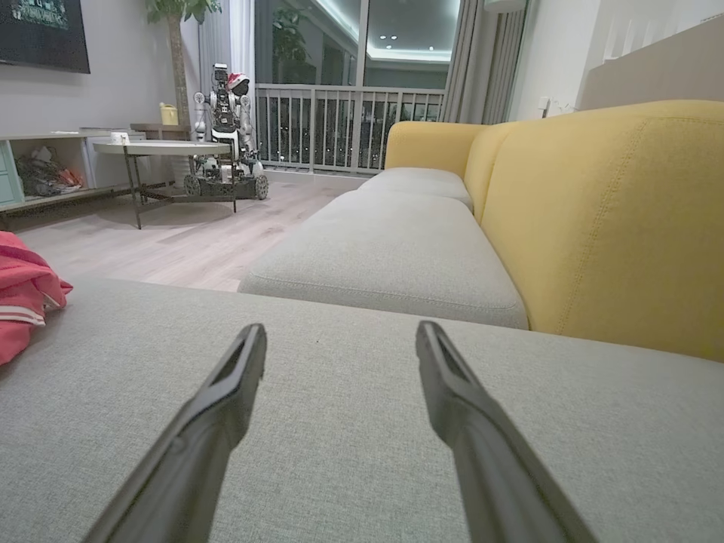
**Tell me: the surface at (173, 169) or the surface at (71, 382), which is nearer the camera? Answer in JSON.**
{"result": "surface at (71, 382)"}

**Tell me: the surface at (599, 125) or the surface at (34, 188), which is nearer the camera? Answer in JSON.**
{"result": "surface at (599, 125)"}

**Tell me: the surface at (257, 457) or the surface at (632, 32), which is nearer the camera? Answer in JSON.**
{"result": "surface at (257, 457)"}

